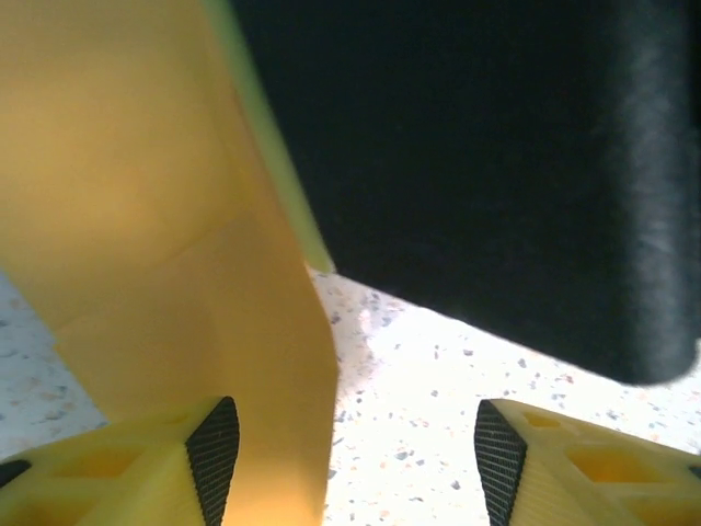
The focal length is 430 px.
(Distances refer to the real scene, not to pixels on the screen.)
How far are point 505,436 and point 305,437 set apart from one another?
67 millimetres

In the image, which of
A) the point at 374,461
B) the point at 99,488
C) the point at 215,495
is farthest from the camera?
the point at 374,461

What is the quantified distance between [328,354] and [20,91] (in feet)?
0.321

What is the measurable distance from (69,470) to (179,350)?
49mm

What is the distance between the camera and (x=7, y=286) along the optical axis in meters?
0.097

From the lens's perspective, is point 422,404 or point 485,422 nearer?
point 485,422

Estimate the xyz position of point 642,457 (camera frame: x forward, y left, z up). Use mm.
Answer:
(64, -44, -30)

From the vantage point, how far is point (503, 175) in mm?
35

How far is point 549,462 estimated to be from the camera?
6.2 cm

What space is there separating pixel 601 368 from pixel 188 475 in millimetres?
63

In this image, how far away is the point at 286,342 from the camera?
0.120m

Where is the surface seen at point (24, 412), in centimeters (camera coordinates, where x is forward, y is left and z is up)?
(10.1, 7.8, -3.6)

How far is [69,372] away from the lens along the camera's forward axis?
0.103 meters

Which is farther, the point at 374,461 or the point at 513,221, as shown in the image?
the point at 374,461

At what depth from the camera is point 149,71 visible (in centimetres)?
10.1

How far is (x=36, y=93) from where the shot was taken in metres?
0.095

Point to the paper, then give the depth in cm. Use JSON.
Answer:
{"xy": [164, 219], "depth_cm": 10.6}

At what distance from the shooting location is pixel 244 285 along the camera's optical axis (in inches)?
4.50
